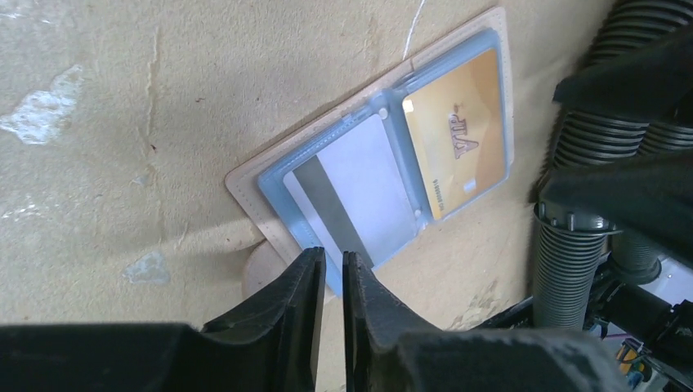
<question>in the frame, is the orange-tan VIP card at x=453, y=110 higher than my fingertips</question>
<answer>Yes.</answer>
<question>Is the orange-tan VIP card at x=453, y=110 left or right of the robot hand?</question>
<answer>Pretty sure it's right.</answer>
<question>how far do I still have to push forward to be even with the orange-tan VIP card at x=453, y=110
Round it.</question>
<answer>7 cm ahead.</answer>
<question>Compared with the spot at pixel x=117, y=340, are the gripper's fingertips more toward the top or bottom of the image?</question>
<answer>The gripper's fingertips are nearer the top of the image than the spot at pixel x=117, y=340.</answer>
